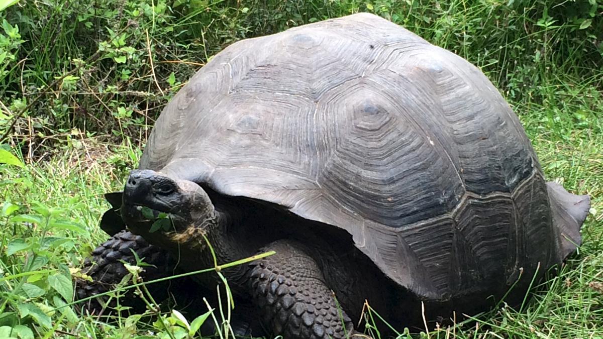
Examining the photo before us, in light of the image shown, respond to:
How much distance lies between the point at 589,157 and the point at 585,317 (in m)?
1.79

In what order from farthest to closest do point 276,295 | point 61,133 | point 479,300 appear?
point 61,133 > point 479,300 > point 276,295

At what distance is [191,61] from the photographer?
16.7 feet

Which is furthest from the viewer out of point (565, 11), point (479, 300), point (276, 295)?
point (565, 11)

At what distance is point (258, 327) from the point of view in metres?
2.60

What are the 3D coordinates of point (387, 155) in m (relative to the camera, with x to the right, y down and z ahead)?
(0.32, -0.05, 2.57)

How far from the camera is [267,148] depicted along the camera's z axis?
8.29ft

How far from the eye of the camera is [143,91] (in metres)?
4.86

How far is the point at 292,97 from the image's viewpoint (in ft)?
8.75

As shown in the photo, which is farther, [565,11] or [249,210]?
[565,11]

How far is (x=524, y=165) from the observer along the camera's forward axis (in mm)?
2957

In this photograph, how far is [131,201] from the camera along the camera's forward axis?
7.30ft

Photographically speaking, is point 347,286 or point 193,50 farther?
point 193,50

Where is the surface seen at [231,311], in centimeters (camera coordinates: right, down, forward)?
(-26, 53, 263)

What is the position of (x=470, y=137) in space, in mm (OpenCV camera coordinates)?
(669, -127, 2768)

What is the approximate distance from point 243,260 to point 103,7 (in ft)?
10.4

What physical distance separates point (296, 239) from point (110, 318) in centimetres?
80

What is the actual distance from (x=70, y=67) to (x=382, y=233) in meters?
3.20

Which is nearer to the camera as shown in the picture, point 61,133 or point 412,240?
point 412,240

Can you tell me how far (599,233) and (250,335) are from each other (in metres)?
1.92

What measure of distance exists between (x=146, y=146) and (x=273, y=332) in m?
1.09

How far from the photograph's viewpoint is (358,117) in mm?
2586

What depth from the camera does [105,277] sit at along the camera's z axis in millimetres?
2752
